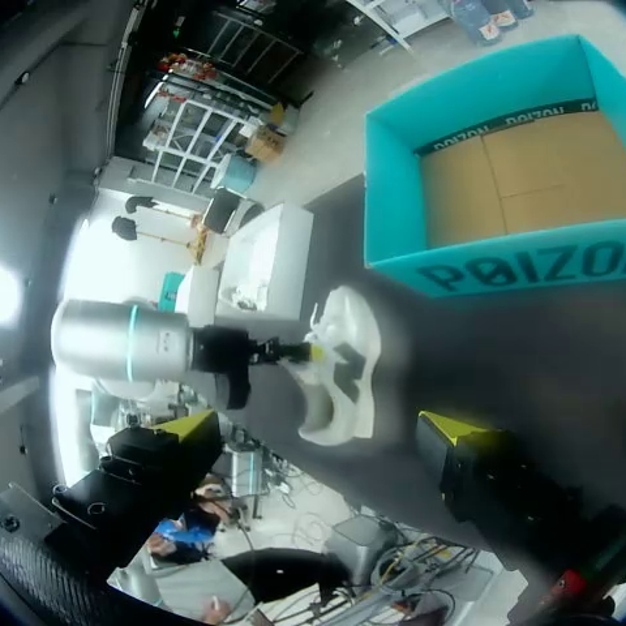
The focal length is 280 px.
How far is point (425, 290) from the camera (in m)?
0.372
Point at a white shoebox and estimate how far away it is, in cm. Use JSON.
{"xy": [261, 266], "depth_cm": 85.0}
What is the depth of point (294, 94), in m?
3.068
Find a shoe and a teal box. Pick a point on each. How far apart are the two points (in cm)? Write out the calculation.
Shoe: pixel (337, 378), depth ≈ 44.0 cm
Teal box: pixel (444, 101), depth ≈ 29.9 cm
Offset in the image plane ≈ 46.5 cm
Depth offset = 44.0 − 29.9 = 14.1 cm
Distance = √(offset in the image plane² + depth offset²) = √(46.5² + 14.1²) = 48.6 cm
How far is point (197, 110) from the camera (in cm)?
302.7
